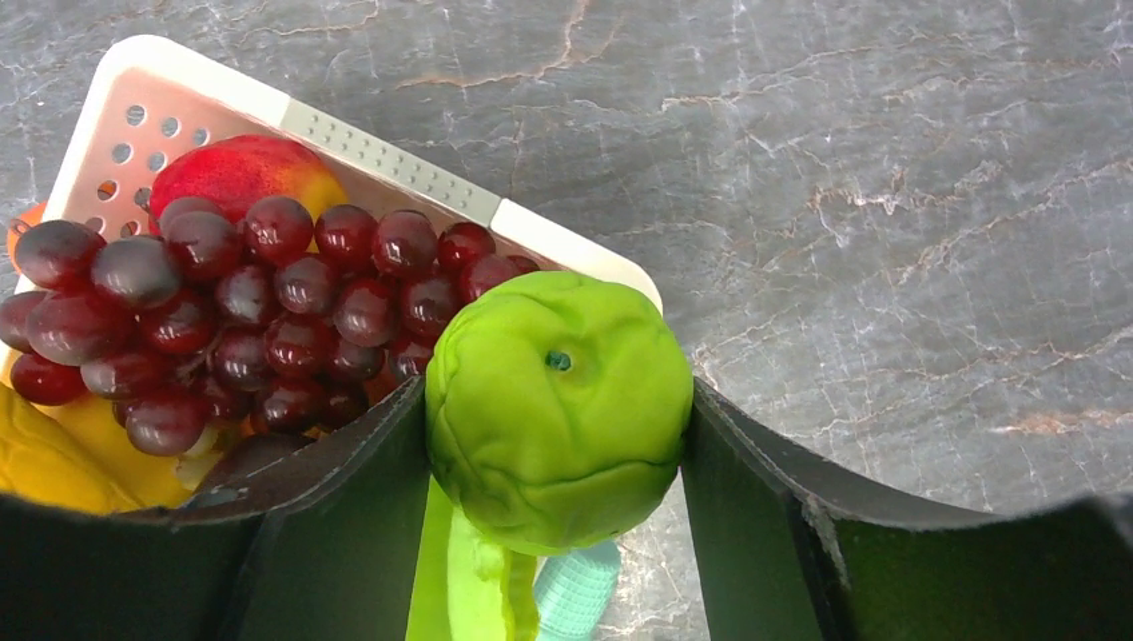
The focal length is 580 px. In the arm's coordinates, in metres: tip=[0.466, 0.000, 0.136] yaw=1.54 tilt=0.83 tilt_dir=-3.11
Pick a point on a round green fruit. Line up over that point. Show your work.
Round green fruit: at (555, 375)
Where the gripper would land: (557, 387)
Error right in the picture: about 0.002 m
Error up in the picture: about 0.008 m
Picture right, in the arm's axes = (cos(yaw), sin(yaw)) = (cos(1.54), sin(1.54)) = (0.031, 1.000)
Picture up, in the arm's axes = (-sin(yaw), cos(yaw)) = (-1.000, 0.031)
Move = error right * picture right + error up * picture up = 0.002 * (0.031, 1.000) + 0.008 * (-1.000, 0.031) = (-0.008, 0.002) m
New position = tip + move = (0.466, 0.000) + (-0.008, 0.002) = (0.458, 0.002) m
Length of the move = sqrt((-0.008)^2 + 0.002^2) = 0.008 m
Lined up before moving (within 0.02 m)? 0.008 < 0.02, so yes
